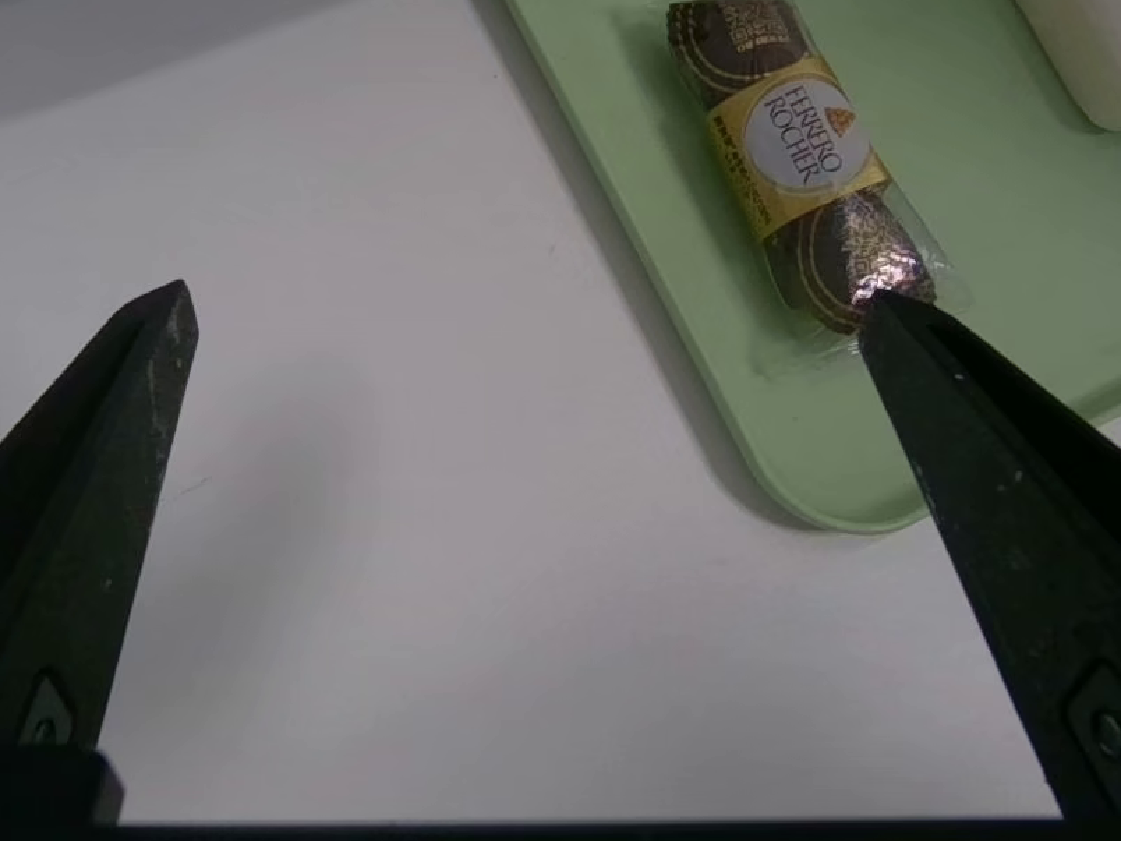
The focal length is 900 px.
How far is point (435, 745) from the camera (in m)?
0.24
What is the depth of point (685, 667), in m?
0.25
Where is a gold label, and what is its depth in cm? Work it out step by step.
Pixel: (788, 134)
Endpoints: (762, 80), (822, 205)
Apparent span = sqrt((822 - 762)**2 + (205 - 80)**2) = 139 px
Physical span ~ 4.1 cm
Depth = focal length * physical span / apparent span = 900 * 4.1 / 139 = 26.5 cm
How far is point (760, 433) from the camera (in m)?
0.27
